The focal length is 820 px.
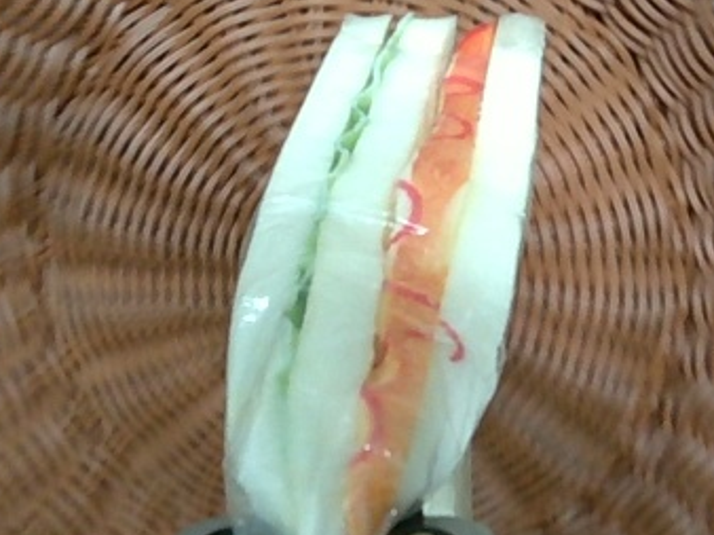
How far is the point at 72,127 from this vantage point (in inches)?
10.90

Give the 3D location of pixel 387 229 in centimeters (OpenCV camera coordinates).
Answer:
(0.6, -0.7, 15.2)

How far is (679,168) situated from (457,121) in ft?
0.384

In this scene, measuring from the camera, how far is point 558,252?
254 mm

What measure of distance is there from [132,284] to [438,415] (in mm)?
170

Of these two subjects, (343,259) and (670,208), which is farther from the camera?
(670,208)

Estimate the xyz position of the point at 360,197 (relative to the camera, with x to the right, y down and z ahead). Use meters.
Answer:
(0.001, -0.013, 0.156)

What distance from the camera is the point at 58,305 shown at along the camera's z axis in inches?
11.25

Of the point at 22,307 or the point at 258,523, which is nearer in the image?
the point at 258,523

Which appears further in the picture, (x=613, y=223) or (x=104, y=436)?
(x=104, y=436)

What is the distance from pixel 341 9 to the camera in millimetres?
255

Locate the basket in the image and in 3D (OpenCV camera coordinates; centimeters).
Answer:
[28, 60], at (-10.3, -6.5, 26.0)

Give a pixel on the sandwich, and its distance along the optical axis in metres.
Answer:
(387, 337), 0.141 metres

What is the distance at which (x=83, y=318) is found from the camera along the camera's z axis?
0.936 feet

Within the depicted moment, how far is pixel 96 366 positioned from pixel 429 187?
17.2 cm

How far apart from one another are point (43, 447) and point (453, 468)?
0.628ft

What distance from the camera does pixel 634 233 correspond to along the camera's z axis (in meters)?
0.252

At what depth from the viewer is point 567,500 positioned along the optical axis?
10.58 inches

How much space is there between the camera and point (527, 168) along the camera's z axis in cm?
16.5
